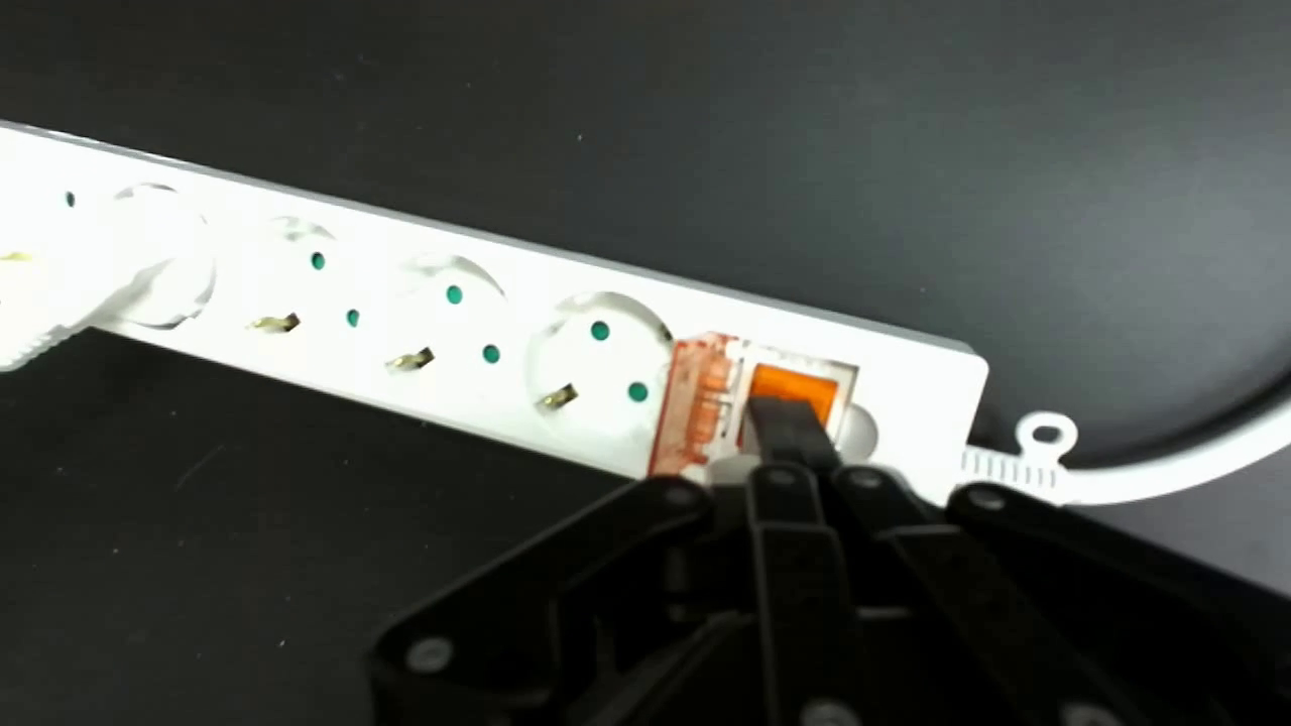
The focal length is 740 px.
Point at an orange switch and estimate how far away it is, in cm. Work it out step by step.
Pixel: (809, 386)
Endpoints: (751, 379), (832, 404)
Size in the image = √((832 - 751)² + (404 - 379)²) = 85 px
True size ≈ 2.0 cm
Depth = focal length · true size / size in the image = 740 · 2.0 / 85 = 17.4 cm
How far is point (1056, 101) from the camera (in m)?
0.191
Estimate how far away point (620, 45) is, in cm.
21.0
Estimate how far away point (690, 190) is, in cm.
21.0
